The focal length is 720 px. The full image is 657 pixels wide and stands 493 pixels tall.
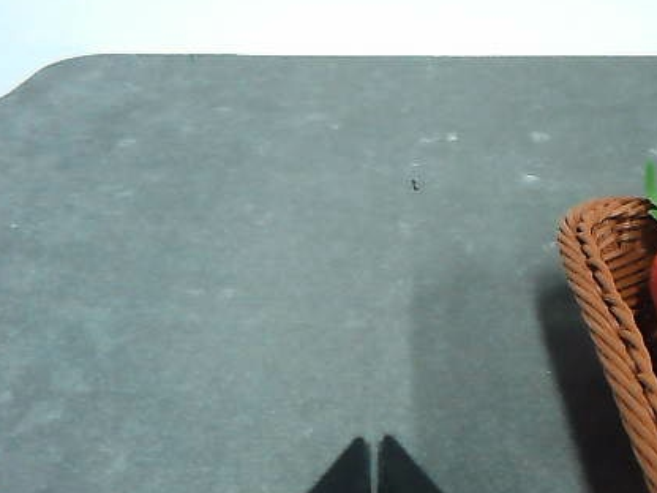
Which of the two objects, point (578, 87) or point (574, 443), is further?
point (578, 87)

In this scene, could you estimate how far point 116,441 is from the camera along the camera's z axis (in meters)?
0.29

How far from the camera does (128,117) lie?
1.975ft

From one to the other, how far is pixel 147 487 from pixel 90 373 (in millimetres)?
76

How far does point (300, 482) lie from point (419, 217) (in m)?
0.21

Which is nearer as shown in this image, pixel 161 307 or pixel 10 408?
pixel 10 408

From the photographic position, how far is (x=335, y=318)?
355mm

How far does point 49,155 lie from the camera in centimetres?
53.6

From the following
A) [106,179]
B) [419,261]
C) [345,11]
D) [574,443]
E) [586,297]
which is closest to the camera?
[586,297]

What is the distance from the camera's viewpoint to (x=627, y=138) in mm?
533

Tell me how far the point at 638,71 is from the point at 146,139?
44.9 cm

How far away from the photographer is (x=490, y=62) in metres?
0.71

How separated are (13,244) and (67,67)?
0.36 meters

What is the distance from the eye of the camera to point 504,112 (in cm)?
58.8

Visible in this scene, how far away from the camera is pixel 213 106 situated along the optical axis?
0.62 m

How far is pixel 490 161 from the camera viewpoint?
50.7 centimetres

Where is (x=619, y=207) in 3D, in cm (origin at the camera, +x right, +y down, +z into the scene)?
(12.7, -1.7, 30.6)

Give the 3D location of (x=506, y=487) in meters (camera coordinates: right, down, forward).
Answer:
(0.066, 0.090, 0.259)

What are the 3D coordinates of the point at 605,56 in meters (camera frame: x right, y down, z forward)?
(0.276, -0.190, 0.710)

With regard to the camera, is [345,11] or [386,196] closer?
[386,196]

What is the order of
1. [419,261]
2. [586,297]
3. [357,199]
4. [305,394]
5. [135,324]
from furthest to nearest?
[357,199] → [419,261] → [135,324] → [305,394] → [586,297]

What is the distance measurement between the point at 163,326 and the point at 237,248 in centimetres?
7.6

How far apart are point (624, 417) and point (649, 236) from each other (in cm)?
12.5
